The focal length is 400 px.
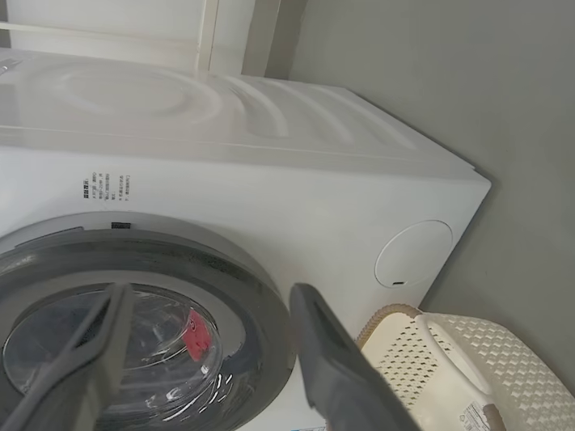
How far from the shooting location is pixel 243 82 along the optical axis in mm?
758

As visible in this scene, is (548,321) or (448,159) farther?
(448,159)

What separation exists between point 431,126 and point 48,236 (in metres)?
0.573

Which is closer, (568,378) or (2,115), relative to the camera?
(2,115)

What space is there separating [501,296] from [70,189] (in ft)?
1.721

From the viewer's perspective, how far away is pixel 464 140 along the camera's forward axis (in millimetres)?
621

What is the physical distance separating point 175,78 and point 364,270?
1.458ft

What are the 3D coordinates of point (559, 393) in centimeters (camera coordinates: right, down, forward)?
(26.8, 17.8, 43.3)

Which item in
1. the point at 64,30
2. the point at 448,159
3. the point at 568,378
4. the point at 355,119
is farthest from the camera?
the point at 64,30

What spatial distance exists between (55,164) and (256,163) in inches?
7.93

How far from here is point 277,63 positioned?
1177 mm

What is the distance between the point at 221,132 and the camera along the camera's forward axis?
0.489 metres

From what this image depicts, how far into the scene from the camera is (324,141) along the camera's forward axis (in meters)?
0.536

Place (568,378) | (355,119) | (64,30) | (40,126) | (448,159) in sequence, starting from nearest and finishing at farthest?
(40,126) → (568,378) → (448,159) → (355,119) → (64,30)

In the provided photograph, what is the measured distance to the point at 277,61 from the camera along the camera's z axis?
1175 mm

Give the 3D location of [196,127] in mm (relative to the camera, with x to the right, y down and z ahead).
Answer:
(-110, -107, 481)

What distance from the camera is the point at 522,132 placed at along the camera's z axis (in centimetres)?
54.8

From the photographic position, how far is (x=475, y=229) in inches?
23.24

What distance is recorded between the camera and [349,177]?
1.535ft

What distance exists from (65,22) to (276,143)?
108.0 cm

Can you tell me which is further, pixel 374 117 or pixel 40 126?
pixel 374 117

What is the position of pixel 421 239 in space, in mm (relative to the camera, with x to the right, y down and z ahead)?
(166, 33, 554)

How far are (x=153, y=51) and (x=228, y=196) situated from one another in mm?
1048
